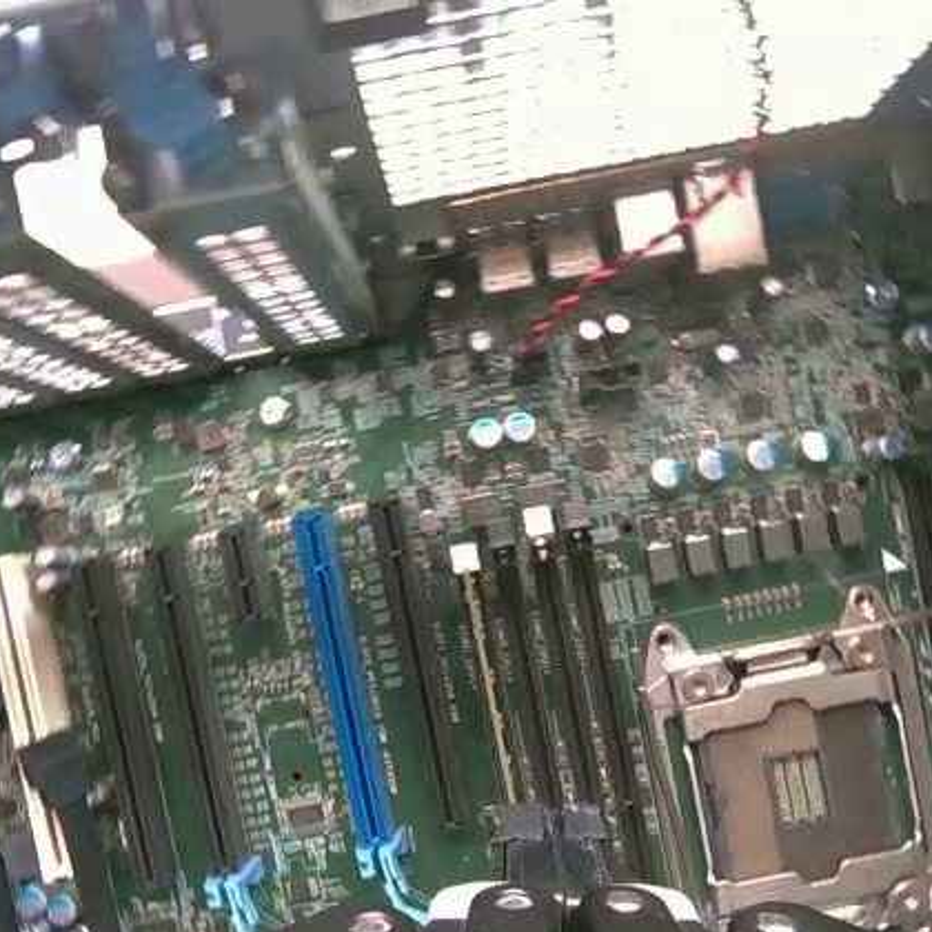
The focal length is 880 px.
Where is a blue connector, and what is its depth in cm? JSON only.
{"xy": [342, 675], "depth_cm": 23.2}
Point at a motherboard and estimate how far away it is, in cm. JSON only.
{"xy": [677, 566], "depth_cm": 23.7}
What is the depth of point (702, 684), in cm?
23.6
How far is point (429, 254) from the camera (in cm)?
21.7
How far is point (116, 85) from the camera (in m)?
0.117
